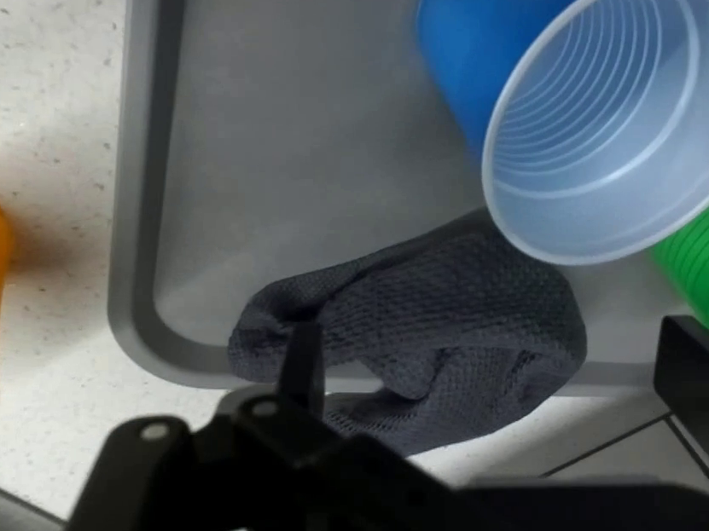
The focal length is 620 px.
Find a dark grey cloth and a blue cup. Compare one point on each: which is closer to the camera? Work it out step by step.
Dark grey cloth: at (445, 309), depth: about 29.4 cm
Blue cup: at (608, 73), depth: about 23.1 cm
Compare the depths: 23.1 < 29.4
Answer: blue cup
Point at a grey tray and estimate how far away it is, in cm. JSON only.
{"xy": [293, 158], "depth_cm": 29.0}
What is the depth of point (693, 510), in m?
0.087
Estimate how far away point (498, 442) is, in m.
0.480
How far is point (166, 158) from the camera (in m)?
0.275
